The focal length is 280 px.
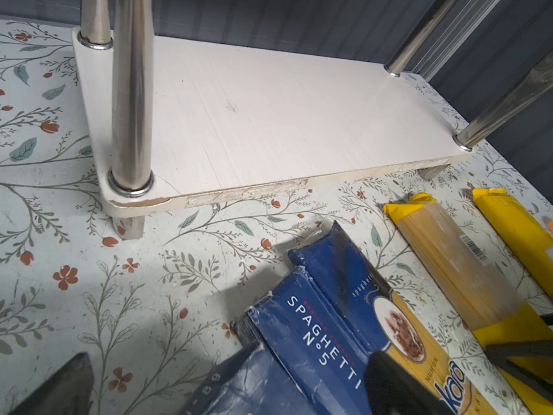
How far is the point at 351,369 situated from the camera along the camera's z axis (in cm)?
20.5

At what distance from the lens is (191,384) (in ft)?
0.615

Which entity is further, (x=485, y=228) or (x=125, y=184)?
(x=485, y=228)

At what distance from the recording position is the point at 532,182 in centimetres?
69.7

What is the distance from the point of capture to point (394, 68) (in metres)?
0.503

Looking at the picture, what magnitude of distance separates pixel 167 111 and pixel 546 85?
0.432m

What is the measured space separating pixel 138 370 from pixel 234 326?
0.074m

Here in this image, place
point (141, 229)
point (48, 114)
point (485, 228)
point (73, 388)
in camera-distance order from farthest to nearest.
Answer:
point (485, 228), point (48, 114), point (141, 229), point (73, 388)

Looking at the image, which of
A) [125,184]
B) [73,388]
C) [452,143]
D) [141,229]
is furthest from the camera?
[452,143]

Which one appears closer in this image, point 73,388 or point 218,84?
point 73,388

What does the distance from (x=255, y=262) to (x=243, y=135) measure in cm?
11.1

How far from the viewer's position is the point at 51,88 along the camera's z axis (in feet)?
0.865

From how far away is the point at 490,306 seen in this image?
0.334 m

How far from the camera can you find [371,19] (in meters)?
0.630

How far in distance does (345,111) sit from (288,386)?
298 mm

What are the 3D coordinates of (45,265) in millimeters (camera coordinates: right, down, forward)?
(-170, 40, 180)

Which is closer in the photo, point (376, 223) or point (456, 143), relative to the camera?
point (376, 223)

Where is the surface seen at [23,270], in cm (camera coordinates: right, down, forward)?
(-18.0, 4.2, 17.1)

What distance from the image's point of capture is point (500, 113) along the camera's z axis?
413 mm

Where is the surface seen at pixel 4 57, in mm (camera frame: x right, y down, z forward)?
(-295, -154, 257)

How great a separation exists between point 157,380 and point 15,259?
0.428ft

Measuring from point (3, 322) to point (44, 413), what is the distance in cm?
15.2

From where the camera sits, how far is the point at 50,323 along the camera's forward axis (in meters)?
0.164
